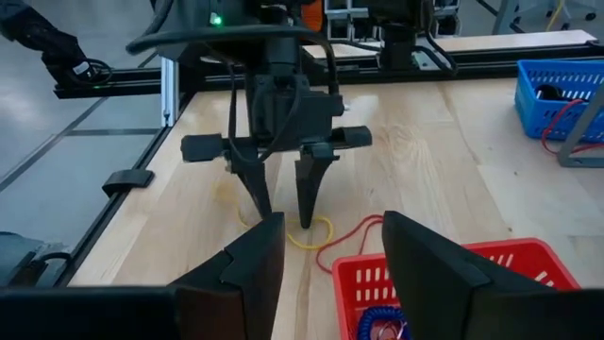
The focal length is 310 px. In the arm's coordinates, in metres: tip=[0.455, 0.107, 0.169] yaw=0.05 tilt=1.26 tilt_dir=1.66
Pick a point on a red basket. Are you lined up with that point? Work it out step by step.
Red basket: pixel (523, 254)
Where the gripper would land if lowered vertically: below the image
Error right in the image ~ 0.136 m
Error up in the image ~ 0.060 m
Image right, in the arm's axes = (cos(yaw), sin(yaw)) = (cos(0.05), sin(0.05)) = (0.999, 0.050)
Image up, in the arm's axes = (-sin(yaw), cos(yaw)) = (-0.050, 0.999)
Move = error right * image right + error up * image up = 0.136 * (0.999, 0.050) + 0.060 * (-0.050, 0.999) = (0.133, 0.067) m
Target = tip + move = (0.455, 0.107) + (0.133, 0.067) = (0.588, 0.174) m
Length of the move = sqrt(0.133**2 + 0.067**2) = 0.149 m
Lined up (within 0.02 m)? 0.149 >= 0.02, so no
